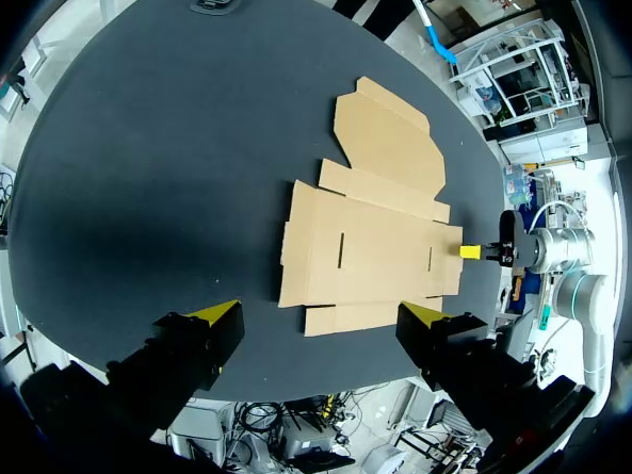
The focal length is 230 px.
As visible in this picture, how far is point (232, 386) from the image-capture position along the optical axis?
0.702ft

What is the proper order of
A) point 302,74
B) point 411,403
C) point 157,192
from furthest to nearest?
1. point 411,403
2. point 302,74
3. point 157,192

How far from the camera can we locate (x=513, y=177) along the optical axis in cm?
246.2

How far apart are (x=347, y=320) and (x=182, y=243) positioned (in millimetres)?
219

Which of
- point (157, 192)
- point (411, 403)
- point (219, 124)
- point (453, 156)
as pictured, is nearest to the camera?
point (157, 192)

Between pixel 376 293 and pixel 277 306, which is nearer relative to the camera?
pixel 277 306

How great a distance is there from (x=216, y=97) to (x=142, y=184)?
13.1 centimetres

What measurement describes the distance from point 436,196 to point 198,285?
1.340 ft

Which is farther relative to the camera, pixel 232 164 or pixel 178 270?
pixel 232 164

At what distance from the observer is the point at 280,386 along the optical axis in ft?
0.790

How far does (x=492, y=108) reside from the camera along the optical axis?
1.982m

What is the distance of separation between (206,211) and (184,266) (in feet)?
0.200

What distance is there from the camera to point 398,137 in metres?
0.332

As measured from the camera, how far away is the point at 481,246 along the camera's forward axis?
1.080 feet

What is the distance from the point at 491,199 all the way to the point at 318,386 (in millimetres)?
690

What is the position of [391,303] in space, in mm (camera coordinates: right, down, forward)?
(113, 101, 316)

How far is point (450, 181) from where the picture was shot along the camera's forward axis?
16.03 inches

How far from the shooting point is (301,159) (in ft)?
0.842

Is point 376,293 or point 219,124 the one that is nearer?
point 219,124

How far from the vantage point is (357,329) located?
28.8 centimetres

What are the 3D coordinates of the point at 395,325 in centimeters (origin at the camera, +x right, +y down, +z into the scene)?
(12.7, 14.4, 32.6)

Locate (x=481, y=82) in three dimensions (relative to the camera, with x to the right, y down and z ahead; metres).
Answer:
(2.060, -1.897, 1.720)

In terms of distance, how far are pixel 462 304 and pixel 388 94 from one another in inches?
18.86
